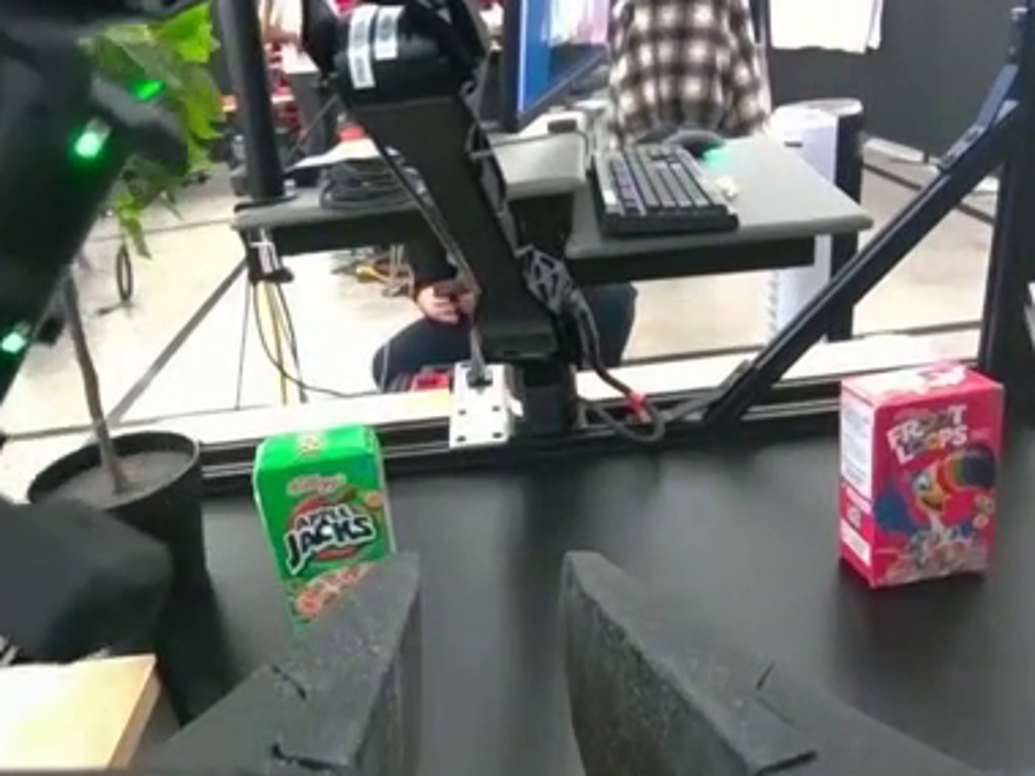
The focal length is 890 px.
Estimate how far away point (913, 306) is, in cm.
309.6
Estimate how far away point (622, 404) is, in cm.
76.1
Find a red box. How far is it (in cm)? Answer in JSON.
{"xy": [924, 415], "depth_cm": 48.4}
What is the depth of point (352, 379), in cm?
308.7
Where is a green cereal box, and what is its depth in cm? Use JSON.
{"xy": [317, 466], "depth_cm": 52.7}
